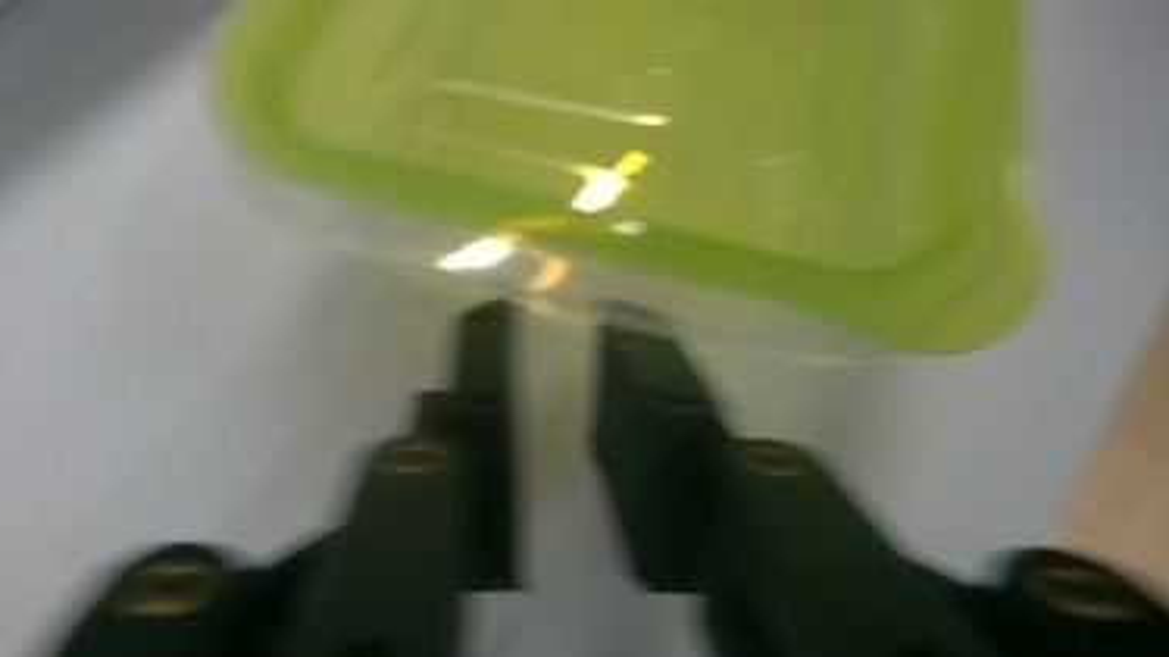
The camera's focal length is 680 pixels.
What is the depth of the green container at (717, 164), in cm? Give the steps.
True size: about 16.3 cm
Edges: (276, 176), (1023, 176)
Size in the image = 1023 - 276 = 747 px
Depth = focal length * true size / size in the image = 680 * 16.3 / 747 = 14.8 cm
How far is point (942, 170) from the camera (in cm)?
14.7
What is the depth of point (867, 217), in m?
0.140
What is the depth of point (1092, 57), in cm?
16.7
